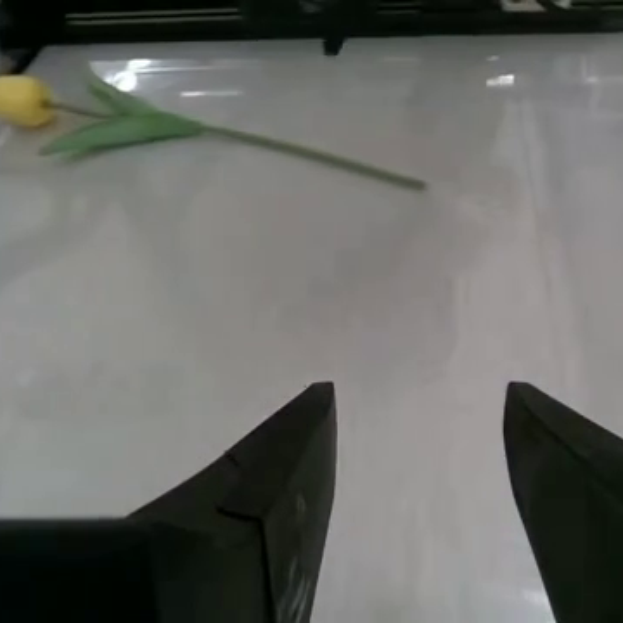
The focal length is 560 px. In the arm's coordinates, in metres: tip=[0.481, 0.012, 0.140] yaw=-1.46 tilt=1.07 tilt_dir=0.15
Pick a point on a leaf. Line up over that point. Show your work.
Leaf: pixel (125, 130)
Spot straight below the gripper: (426, 594)
Error right in the image ≈ -0.191 m
Error up in the image ≈ 0.299 m
Image right, in the arm's axes = (cos(yaw), sin(yaw)) = (cos(-1.46), sin(-1.46)) = (0.111, -0.994)
Image up, in the arm's axes = (-sin(yaw), cos(yaw)) = (0.994, 0.111)
Move = error right * image right + error up * image up = -0.191 * (0.111, -0.994) + 0.299 * (0.994, 0.111) = (0.276, 0.223) m
Target = tip + move = (0.481, 0.012) + (0.276, 0.223) = (0.757, 0.235) m
Length of the move = sqrt(0.276^2 + 0.223^2) = 0.355 m
Lined up before moving (within 0.02 m)? 0.355 >= 0.02, so no
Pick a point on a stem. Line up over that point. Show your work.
Stem: pixel (244, 137)
Spot straight below the gripper: (426, 594)
Error right in the image ≈ -0.106 m
Error up in the image ≈ 0.288 m
Image right, in the arm's axes = (cos(yaw), sin(yaw)) = (cos(-1.46), sin(-1.46)) = (0.111, -0.994)
Image up, in the arm's axes = (-sin(yaw), cos(yaw)) = (0.994, 0.111)
Move = error right * image right + error up * image up = -0.106 * (0.111, -0.994) + 0.288 * (0.994, 0.111) = (0.275, 0.137) m
Target = tip + move = (0.481, 0.012) + (0.275, 0.137) = (0.756, 0.149) m
Length of the move = sqrt(0.275^2 + 0.137^2) = 0.307 m
Lined up before moving (within 0.02 m)? 0.307 >= 0.02, so no
